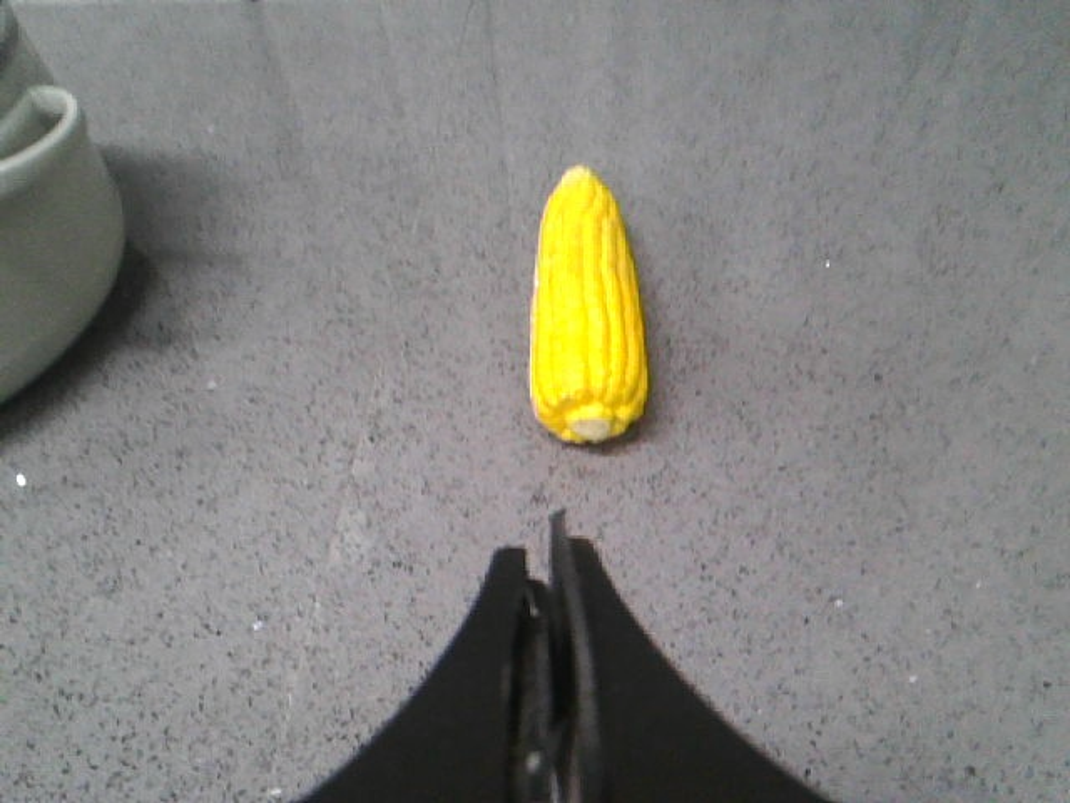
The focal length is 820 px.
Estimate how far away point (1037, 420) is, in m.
0.362
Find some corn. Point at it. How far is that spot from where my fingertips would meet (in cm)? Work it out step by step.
Where the fingertips would meet: pixel (550, 607), depth ≈ 11.7 cm
Corn: pixel (589, 350), depth ≈ 34.4 cm
Ahead = object depth - fingertip depth = 34.4 - 11.7 = 22.7 cm
Right of the fingertips ≈ 2.2 cm
Down from the fingertips ≈ -4.5 cm
Straight-line distance = √(ahead² + right² + down²) = √(22.7² + 2.2² + (-4.5)²) = 23.2 cm
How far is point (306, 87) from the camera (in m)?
0.584
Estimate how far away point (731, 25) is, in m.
0.616
